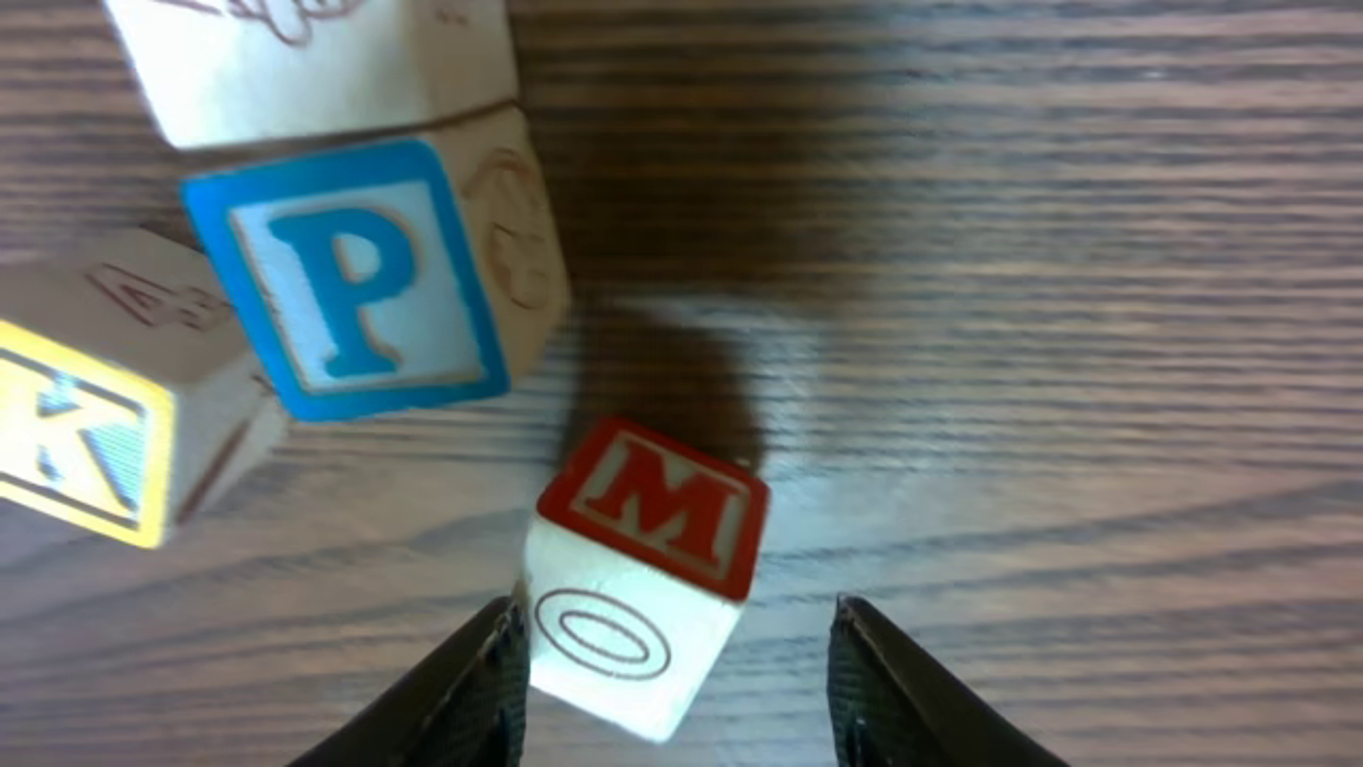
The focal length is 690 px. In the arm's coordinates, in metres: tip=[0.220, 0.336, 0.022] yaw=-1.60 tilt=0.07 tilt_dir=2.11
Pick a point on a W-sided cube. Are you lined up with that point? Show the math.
W-sided cube: at (646, 529)
Where the gripper would land: (673, 633)
Gap right in the picture ~ -0.004 m
Gap up in the picture ~ 0.014 m
Picture right, in the arm's axes = (cos(yaw), sin(yaw)) = (cos(-1.60), sin(-1.60)) = (-0.029, -1.000)
Picture up, in the arm's axes = (-sin(yaw), cos(yaw)) = (1.000, -0.029)
Move = gap right * picture right + gap up * picture up = -0.004 * (-0.029, -1.000) + 0.014 * (1.000, -0.029) = (0.014, 0.004) m
Target = tip + move = (0.220, 0.336) + (0.014, 0.004) = (0.234, 0.340) m
Length of the move = sqrt(0.014**2 + 0.004**2) = 0.015 m
Lined up (within 0.02 m)? 0.015 < 0.02, so yes
